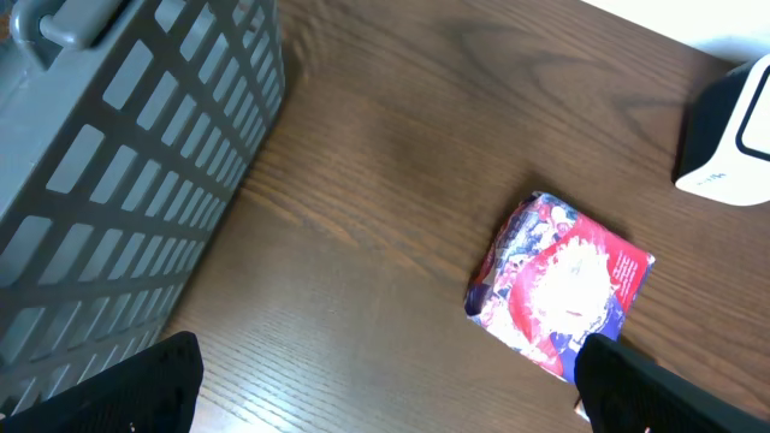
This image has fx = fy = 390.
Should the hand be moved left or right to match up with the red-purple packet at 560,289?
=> Right.
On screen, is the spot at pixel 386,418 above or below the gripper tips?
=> Below.
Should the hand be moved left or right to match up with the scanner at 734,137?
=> Right.
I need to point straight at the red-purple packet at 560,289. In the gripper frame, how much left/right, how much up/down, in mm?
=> 143 millimeters to the right, then 122 millimeters down.
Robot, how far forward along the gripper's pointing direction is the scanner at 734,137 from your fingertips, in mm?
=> About 279 millimeters.
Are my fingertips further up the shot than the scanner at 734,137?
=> No.
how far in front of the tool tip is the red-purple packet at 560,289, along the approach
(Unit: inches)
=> About 7.6 inches.
